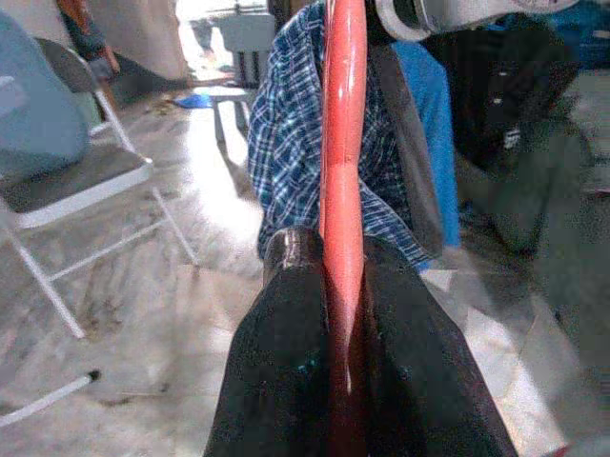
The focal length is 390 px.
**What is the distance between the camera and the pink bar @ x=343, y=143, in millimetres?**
87 millimetres.

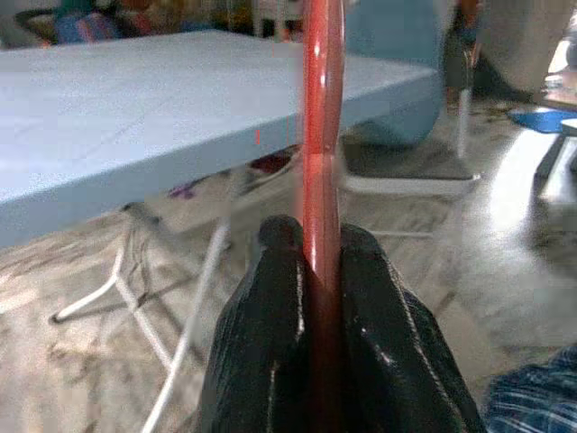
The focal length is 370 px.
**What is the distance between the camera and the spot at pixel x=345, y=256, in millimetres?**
74 millimetres.

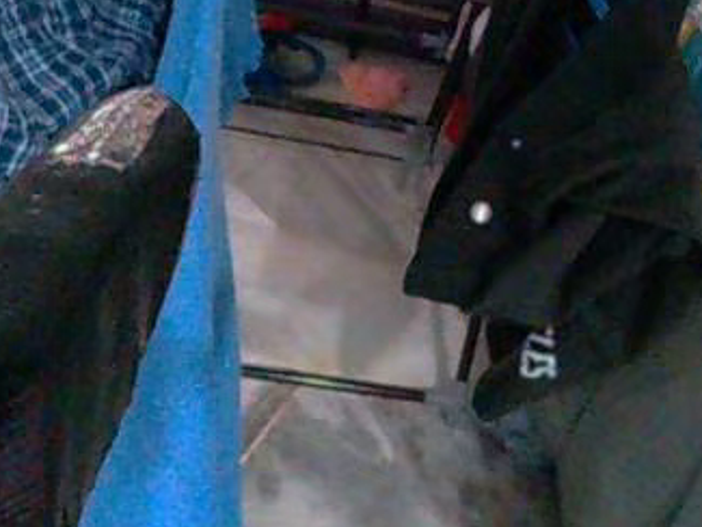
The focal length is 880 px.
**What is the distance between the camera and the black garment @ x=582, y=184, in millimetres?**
538 millimetres.

